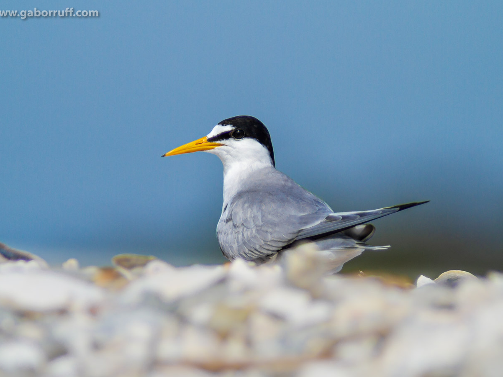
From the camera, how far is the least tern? Roughly 44.5 centimeters from the viewpoint.
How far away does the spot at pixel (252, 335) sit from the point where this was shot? Close to 27.5 centimeters.
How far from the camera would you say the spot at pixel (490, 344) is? I'd estimate 25.8 centimeters.
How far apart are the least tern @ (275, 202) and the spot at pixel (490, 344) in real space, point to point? roughly 20.2 centimeters
